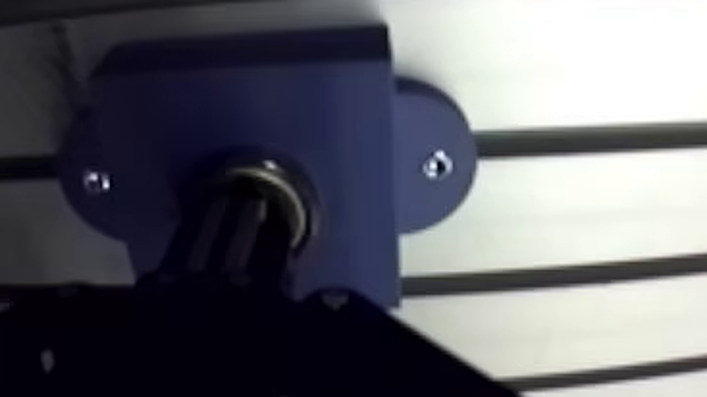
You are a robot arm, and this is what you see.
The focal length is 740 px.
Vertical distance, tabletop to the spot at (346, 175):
26 millimetres
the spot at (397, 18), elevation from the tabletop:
0 millimetres
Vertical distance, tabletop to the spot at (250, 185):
32 millimetres
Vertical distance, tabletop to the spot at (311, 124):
25 millimetres
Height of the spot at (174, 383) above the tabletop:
114 millimetres
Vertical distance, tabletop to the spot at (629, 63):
0 millimetres
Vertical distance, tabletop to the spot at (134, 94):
25 millimetres
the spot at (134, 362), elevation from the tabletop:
110 millimetres
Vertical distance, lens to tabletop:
185 millimetres
